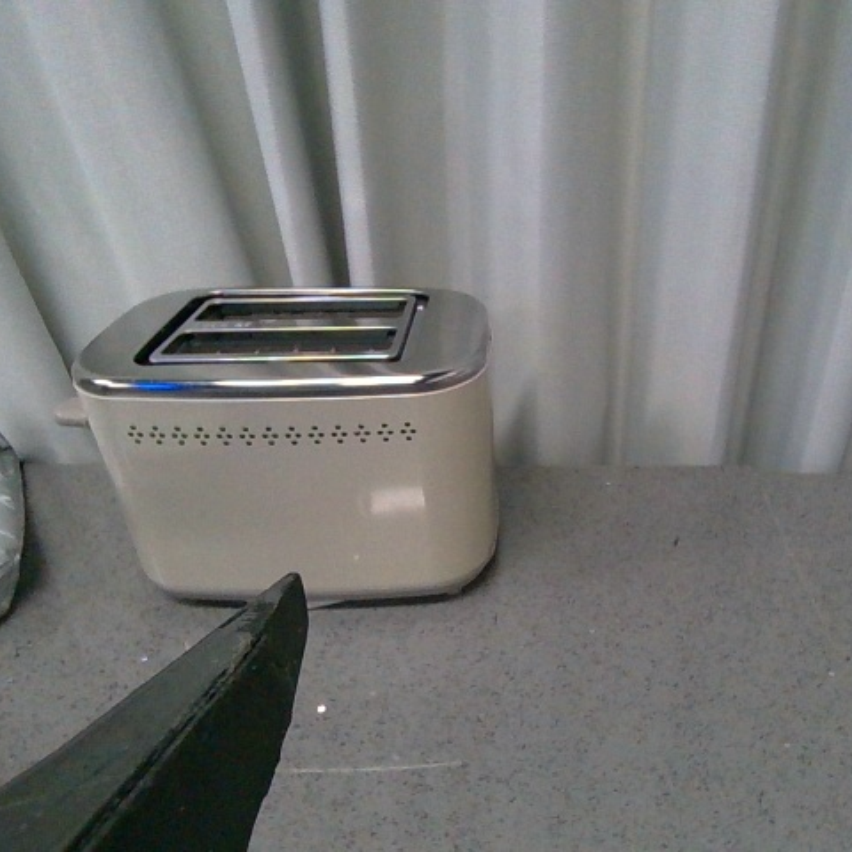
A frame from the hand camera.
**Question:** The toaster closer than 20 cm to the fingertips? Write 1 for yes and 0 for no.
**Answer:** 0

